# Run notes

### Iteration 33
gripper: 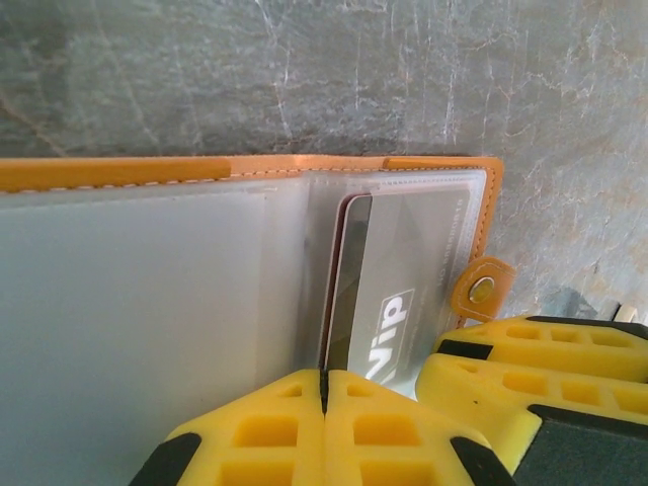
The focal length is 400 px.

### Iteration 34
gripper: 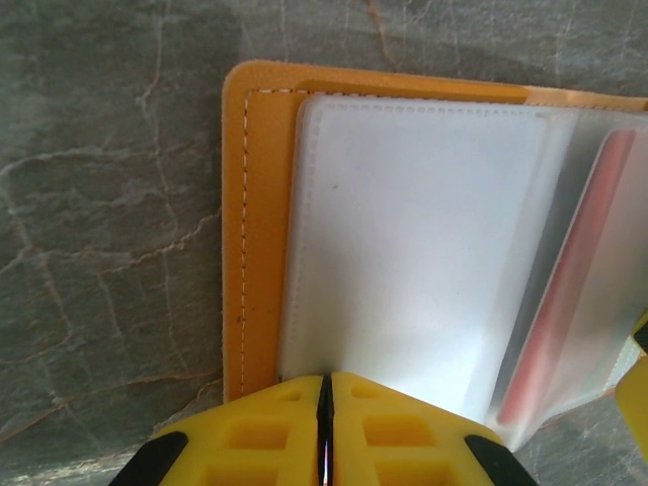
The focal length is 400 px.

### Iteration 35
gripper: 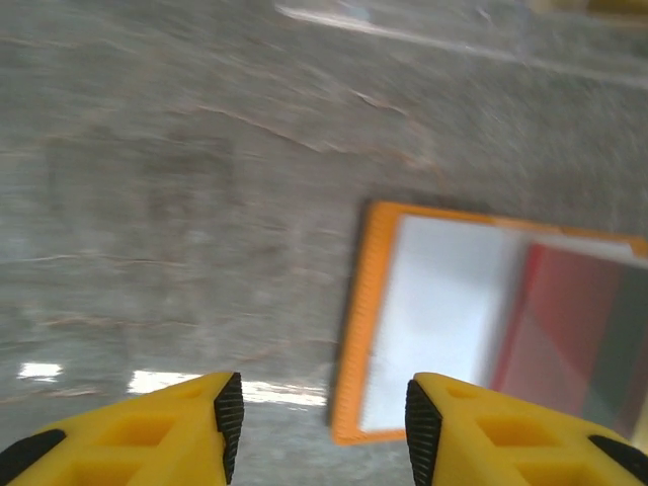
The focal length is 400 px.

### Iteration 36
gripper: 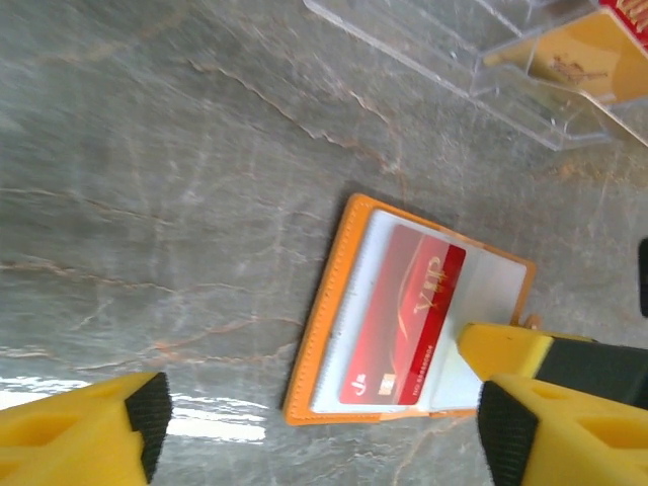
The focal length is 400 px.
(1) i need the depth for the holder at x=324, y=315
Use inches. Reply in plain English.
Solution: Relative to the camera, the holder at x=324, y=315 sits at a depth of 7 inches.
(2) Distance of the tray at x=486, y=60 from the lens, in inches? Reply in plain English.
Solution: The estimated depth of the tray at x=486, y=60 from the camera is 8 inches.
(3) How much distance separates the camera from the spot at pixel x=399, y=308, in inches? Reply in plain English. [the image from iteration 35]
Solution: From where the picture was taken, the spot at pixel x=399, y=308 is about 6 inches away.
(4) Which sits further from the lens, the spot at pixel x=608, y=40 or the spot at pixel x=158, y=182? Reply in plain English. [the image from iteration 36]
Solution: Of the spot at pixel x=158, y=182 and the spot at pixel x=608, y=40, the one farther from the camera is the spot at pixel x=608, y=40.
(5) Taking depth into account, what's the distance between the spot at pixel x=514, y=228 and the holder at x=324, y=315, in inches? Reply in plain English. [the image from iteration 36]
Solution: The Euclidean distance from the spot at pixel x=514, y=228 to the holder at x=324, y=315 measures 6 inches.
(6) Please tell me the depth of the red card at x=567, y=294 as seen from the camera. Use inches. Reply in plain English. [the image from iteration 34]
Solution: In camera coordinates, the red card at x=567, y=294 has a depth of 4 inches.
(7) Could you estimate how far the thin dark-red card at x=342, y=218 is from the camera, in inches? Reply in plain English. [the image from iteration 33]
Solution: The thin dark-red card at x=342, y=218 sits 3 inches from the camera.
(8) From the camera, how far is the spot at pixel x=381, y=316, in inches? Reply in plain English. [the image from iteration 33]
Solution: Looking through the camera, the spot at pixel x=381, y=316 is about 4 inches away.
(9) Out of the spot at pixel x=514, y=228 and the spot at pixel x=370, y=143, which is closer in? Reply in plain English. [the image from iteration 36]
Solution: Of the spot at pixel x=514, y=228 and the spot at pixel x=370, y=143, the shallower in depth is the spot at pixel x=370, y=143.
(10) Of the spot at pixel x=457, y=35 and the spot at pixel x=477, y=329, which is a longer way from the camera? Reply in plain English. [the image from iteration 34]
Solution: Comparing the spot at pixel x=457, y=35 with the spot at pixel x=477, y=329, the object at greater depth is the spot at pixel x=477, y=329.
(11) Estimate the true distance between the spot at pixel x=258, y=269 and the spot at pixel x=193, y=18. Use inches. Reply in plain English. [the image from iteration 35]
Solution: The spot at pixel x=258, y=269 and the spot at pixel x=193, y=18 are 3 inches apart.
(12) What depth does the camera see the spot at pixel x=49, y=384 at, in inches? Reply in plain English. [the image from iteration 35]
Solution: Along the camera's viewing axis, the spot at pixel x=49, y=384 is 5 inches out.
